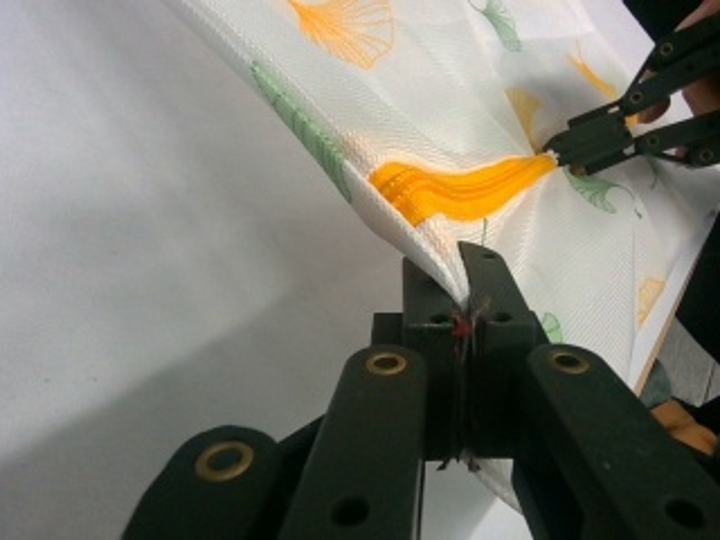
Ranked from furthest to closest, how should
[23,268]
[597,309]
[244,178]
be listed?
[597,309] > [244,178] > [23,268]

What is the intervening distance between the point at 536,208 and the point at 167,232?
0.172 m

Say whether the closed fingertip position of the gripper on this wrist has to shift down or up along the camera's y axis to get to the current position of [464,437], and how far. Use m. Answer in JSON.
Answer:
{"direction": "down", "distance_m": 0.023}

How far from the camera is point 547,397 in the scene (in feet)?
0.210

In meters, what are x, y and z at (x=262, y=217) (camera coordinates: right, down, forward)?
(-0.030, -0.016, 0.154)

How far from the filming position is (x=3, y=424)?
0.325ft

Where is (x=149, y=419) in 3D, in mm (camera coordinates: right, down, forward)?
(-47, 34, 113)

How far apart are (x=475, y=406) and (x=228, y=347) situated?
72 millimetres

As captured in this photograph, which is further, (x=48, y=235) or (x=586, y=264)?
(x=586, y=264)

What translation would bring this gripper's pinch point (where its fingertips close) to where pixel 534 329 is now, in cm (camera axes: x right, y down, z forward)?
(0.9, 0.4, -3.2)

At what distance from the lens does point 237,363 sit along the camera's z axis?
0.424 ft

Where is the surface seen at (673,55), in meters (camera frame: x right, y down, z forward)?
(0.156, -0.107, 0.228)

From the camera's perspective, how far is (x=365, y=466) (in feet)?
0.178

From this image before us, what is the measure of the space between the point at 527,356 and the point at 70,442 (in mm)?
92

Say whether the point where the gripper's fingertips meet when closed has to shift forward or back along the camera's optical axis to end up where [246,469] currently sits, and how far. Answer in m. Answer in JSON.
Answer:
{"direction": "back", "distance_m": 0.053}

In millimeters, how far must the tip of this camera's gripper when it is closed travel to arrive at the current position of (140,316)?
74

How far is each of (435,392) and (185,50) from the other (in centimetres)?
14.4

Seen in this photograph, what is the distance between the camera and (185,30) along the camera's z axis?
170mm

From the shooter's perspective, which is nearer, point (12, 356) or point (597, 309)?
point (12, 356)

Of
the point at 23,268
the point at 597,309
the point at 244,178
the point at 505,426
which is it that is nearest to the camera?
the point at 505,426

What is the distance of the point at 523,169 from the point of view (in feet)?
0.797

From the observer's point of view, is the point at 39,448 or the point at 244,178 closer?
the point at 39,448

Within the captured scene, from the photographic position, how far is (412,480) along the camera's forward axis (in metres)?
0.052

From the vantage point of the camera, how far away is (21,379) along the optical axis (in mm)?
104

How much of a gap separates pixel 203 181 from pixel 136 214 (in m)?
0.023

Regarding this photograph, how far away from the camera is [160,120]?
0.488ft

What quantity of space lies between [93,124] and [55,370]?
67 mm
